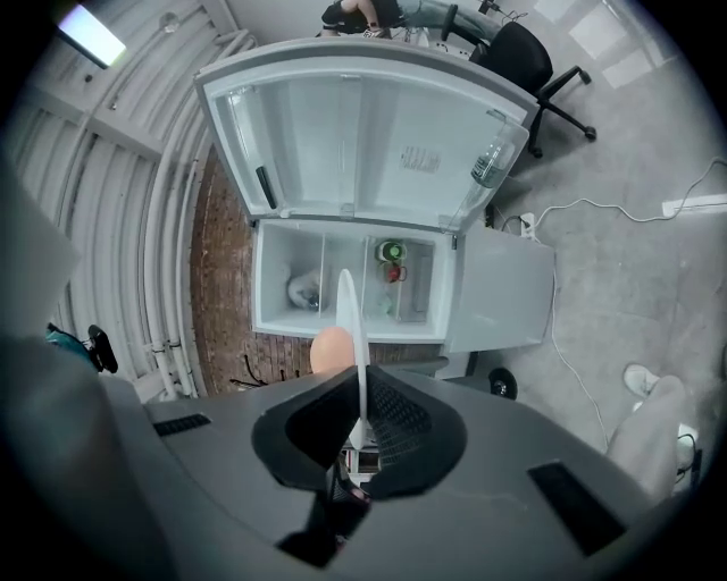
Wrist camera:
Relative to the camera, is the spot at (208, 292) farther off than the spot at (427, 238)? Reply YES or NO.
YES.

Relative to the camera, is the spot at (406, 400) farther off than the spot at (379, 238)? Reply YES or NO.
NO.

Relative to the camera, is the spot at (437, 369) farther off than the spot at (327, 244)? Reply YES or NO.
NO.

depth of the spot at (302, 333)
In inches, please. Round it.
25 inches from the camera.

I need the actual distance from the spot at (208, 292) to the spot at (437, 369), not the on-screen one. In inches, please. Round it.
They're about 69 inches apart.

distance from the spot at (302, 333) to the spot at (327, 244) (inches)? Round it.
Just about 23 inches.

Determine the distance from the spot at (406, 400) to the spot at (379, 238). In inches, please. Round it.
I'd say 31 inches.

